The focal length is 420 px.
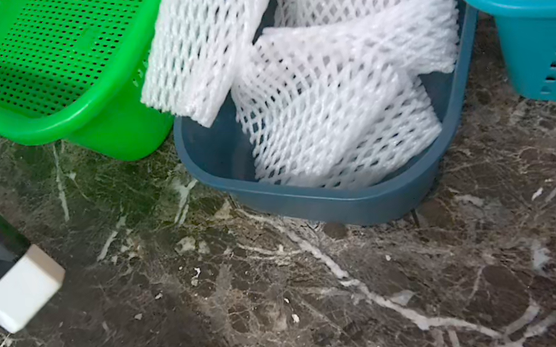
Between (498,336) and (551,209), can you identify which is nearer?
(498,336)

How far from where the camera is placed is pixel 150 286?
0.982 feet

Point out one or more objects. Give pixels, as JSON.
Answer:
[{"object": "tub", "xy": [328, 204]}, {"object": "foam nets", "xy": [328, 79]}]

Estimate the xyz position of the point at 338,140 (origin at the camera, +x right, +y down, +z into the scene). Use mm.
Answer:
(33, -15, 238)

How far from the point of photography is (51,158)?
391 millimetres

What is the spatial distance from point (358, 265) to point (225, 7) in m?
0.156

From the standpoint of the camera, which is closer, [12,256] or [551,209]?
[12,256]

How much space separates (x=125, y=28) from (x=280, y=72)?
25.9 cm

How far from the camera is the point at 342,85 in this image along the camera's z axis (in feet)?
0.747

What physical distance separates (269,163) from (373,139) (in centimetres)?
6.8

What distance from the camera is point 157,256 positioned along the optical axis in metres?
0.308

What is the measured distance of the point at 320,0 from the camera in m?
0.246

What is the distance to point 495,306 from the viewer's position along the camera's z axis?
225 millimetres

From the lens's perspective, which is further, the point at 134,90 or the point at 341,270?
the point at 134,90

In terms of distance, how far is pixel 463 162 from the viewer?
26.8 cm

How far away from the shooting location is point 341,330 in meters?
0.244

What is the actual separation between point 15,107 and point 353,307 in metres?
0.383

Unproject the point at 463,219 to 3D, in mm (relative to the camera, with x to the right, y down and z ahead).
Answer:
(110, 27, 252)
